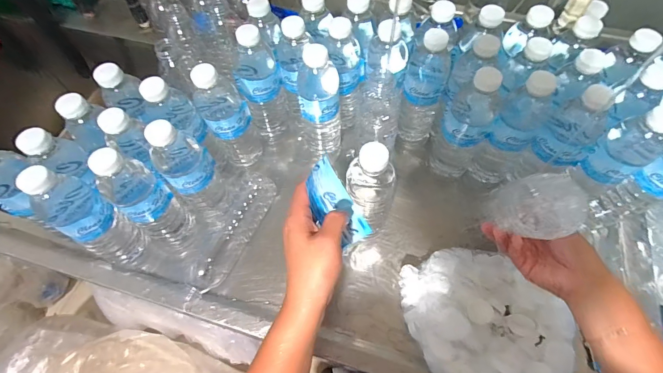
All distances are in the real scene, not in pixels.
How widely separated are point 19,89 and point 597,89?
1212 millimetres

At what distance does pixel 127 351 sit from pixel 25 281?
1.759 feet

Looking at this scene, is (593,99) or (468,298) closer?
(593,99)

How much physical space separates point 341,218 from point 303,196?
4.7cm

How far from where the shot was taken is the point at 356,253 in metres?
0.526

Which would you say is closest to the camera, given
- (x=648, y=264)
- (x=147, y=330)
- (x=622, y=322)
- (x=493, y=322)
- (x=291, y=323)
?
(x=291, y=323)

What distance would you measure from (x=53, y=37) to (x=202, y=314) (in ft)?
1.811

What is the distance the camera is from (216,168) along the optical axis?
0.577 m

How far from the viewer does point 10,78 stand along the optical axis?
86.8 cm

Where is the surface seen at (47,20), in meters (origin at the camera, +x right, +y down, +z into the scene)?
(-0.493, -0.287, 0.601)

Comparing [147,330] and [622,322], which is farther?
[147,330]

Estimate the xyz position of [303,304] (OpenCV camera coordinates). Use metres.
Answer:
(-0.025, 0.104, 0.306)

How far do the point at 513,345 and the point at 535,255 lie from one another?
0.116m

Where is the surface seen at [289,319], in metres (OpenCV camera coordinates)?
(-0.037, 0.117, 0.306)

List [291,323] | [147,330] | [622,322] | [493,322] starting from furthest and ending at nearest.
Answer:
[147,330], [493,322], [622,322], [291,323]

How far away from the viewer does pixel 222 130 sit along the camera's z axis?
19.33 inches

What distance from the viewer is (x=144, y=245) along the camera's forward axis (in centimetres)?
53.1

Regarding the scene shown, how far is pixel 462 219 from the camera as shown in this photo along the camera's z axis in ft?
1.822

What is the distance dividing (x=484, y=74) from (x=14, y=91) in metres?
1.091

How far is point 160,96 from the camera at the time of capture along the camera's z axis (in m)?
0.429

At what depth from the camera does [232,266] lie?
52.7 centimetres

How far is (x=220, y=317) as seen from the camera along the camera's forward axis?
0.477 meters

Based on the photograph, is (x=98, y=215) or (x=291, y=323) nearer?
(x=291, y=323)
